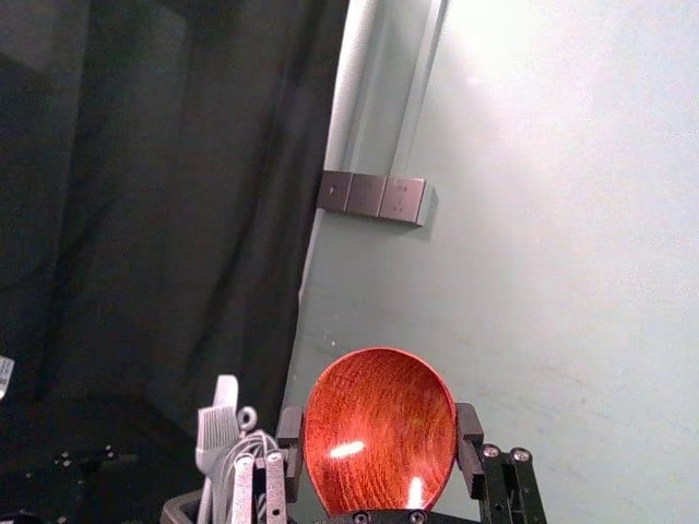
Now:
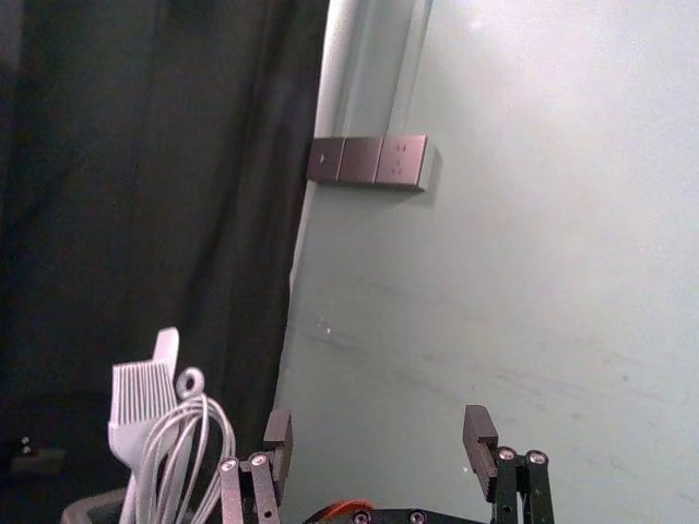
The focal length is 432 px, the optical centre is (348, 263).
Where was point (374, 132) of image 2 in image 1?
[378, 172]
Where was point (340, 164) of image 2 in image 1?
[347, 196]
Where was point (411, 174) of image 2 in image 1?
[410, 212]
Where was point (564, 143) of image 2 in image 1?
[543, 196]
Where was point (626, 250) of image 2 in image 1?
[589, 294]
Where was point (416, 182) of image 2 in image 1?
[415, 220]
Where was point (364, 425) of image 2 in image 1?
hidden
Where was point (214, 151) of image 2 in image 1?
[236, 183]
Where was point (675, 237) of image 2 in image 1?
[629, 286]
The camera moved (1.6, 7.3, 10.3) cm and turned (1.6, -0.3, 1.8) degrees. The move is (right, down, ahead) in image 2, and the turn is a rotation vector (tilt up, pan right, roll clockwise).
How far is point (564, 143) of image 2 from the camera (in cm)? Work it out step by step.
Same point in image 1: (543, 196)
Lens distortion: small
Without the rotation = (543, 196) rotated by (-1.6, 0.3, -1.8) degrees = (543, 202)
Disparity in y = 202 - 143 = 59 px
Pixels from centre = 202 - 263 = -61 px
Depth = (focal length × move down - pixels from centre × move ahead) / disparity = (432 × 7.3 - (-61) × 10.3) / 59 = (3153.6 - (-628.3)) / 59 = 3781.9 / 59 = 64.1 cm
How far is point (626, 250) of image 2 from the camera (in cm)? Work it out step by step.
Same point in image 1: (589, 294)
Lens distortion: small
Without the rotation = (589, 294) rotated by (-1.6, 0.3, -1.8) degrees = (594, 299)
Disparity in y = 299 - 250 = 49 px
Pixels from centre = 299 - 263 = 36 px
Depth = (focal length × move down - pixels from centre × move ahead) / disparity = (432 × 7.3 - 36 × 10.3) / 49 = (3153.6 - 370.8) / 49 = 2782.8 / 49 = 56.8 cm
